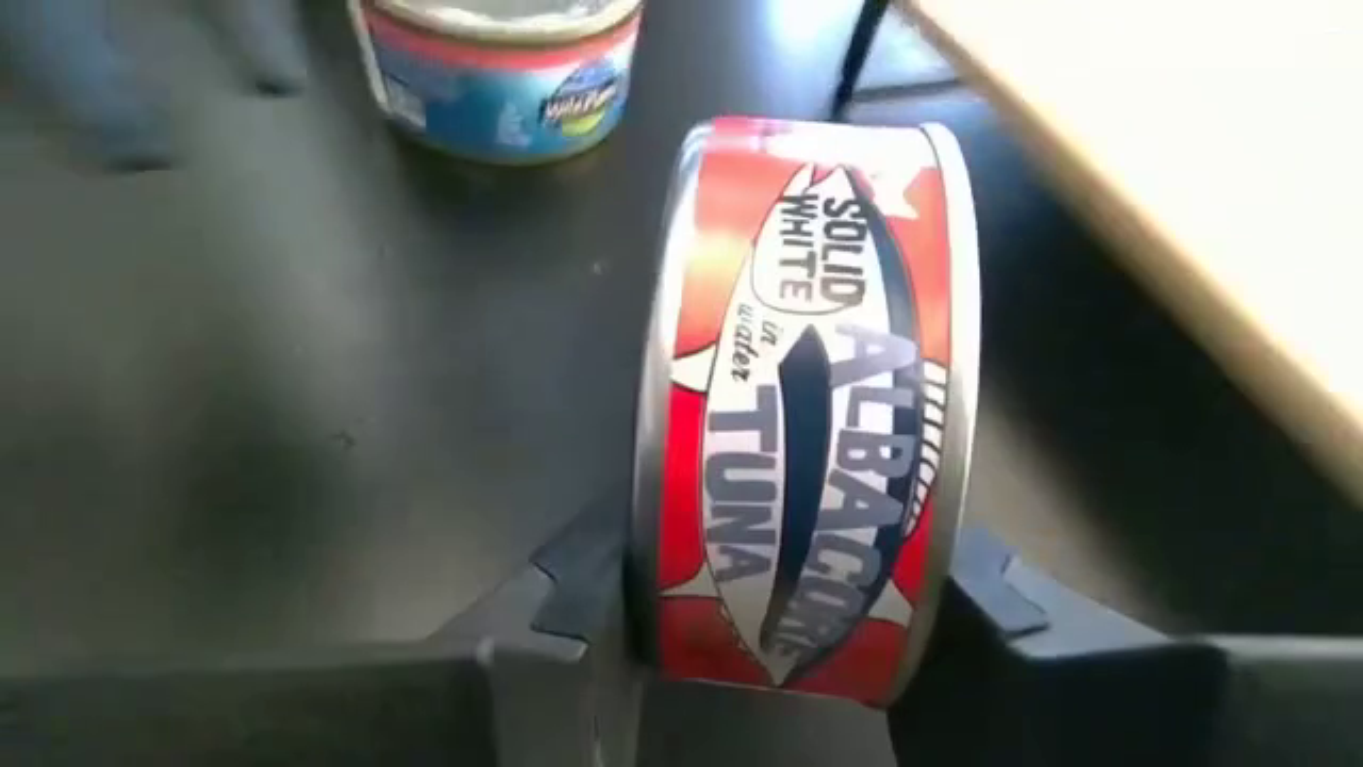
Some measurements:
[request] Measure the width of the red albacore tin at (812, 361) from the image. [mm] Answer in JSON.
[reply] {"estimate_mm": 33}
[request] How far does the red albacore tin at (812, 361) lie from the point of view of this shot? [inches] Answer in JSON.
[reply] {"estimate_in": 2.7}
